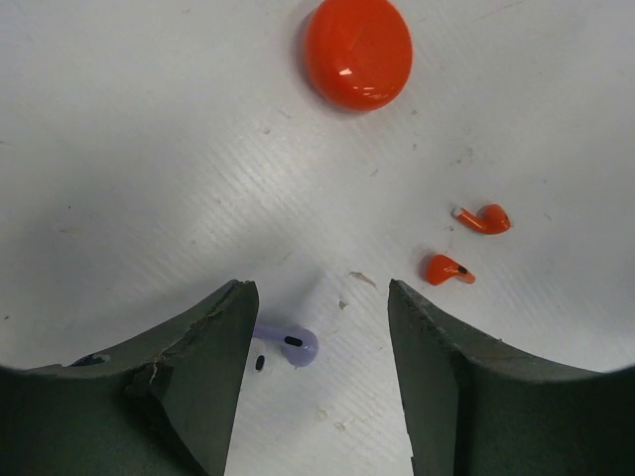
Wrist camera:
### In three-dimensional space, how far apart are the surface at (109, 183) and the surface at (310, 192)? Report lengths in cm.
8.0 cm

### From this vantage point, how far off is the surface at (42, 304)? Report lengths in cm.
14.0 cm

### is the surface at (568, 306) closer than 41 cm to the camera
yes

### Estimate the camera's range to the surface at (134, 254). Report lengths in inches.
5.9 in

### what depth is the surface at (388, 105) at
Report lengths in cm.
18.6 cm

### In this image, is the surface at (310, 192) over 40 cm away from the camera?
no

